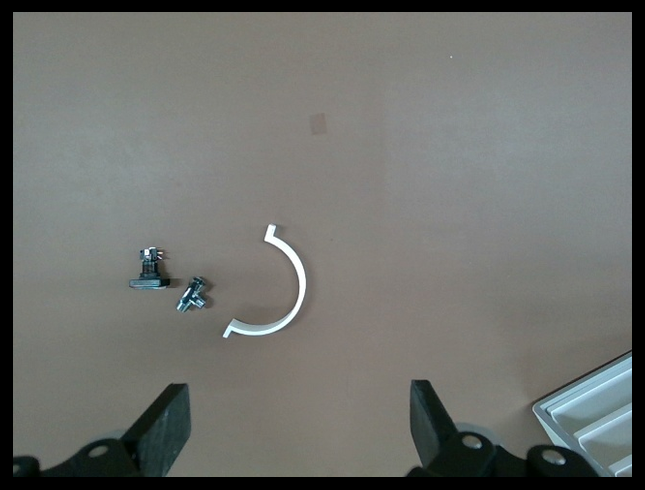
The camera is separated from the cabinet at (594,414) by 56.5 centimetres.
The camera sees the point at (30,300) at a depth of 62.3 centimetres.
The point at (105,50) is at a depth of 56.3 centimetres.
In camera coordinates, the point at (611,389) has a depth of 56.9 centimetres.
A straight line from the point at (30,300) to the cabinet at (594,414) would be 92.0 centimetres long.
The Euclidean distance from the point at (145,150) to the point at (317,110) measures 27.5 centimetres.
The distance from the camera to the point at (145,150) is 58.0 centimetres.
